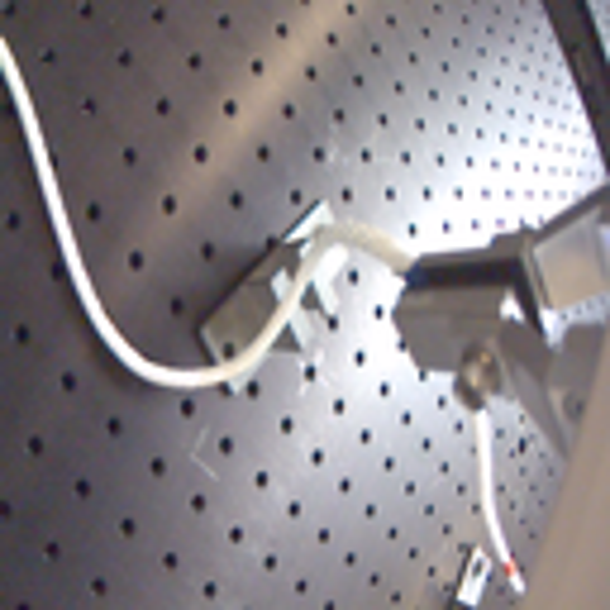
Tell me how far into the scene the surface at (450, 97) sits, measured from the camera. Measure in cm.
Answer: 33.9 centimeters from the camera.
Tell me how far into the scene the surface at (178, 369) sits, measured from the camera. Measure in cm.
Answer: 22.1 centimeters from the camera.
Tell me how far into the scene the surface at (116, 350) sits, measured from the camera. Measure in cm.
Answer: 19.4 centimeters from the camera.
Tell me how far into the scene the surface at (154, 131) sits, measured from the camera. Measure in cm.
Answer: 21.4 centimeters from the camera.
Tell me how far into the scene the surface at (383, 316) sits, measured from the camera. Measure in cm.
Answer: 29.8 centimeters from the camera.
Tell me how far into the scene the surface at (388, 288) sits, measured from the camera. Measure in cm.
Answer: 29.9 centimeters from the camera.
